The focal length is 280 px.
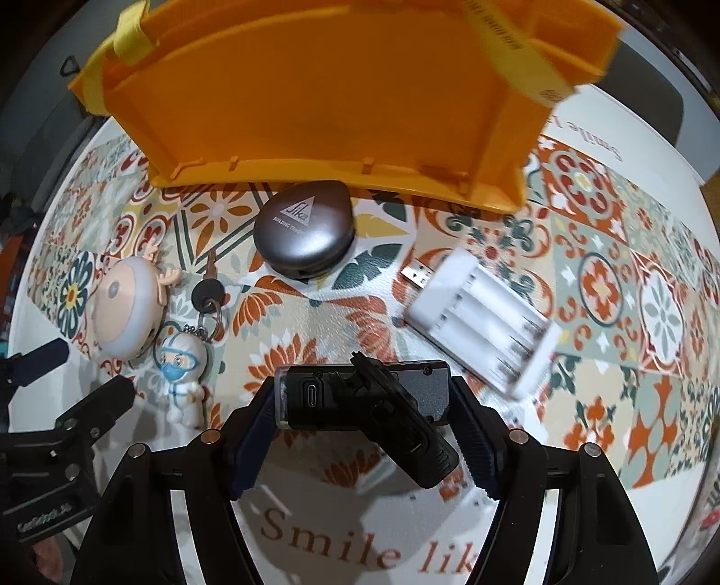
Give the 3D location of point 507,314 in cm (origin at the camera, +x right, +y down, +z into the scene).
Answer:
(7.5, 0.2, 13.2)

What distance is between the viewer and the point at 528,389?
11.4 cm

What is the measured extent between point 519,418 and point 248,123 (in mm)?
225

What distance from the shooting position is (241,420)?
83mm

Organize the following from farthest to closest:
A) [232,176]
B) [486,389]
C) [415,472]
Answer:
[232,176], [486,389], [415,472]

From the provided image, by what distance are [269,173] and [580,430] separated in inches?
9.98

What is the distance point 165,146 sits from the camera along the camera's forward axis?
0.140 meters

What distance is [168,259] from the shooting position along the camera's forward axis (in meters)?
0.162

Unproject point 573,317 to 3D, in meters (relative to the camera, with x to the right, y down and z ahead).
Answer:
(0.129, 0.005, 0.137)

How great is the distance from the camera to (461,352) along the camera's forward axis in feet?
0.422

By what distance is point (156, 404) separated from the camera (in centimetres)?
13.6

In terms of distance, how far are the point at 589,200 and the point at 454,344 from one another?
181 millimetres

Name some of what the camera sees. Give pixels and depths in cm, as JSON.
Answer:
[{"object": "orange bin", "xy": [324, 90], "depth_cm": 9.8}, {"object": "white battery charger", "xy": [486, 315], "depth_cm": 13.2}, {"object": "dark oval case", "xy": [304, 234], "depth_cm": 12.9}]

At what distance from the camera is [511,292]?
0.435 feet

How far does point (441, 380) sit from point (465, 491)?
0.239 ft

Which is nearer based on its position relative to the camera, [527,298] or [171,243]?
[527,298]

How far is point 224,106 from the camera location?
0.354 feet

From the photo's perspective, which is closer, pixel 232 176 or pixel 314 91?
pixel 314 91
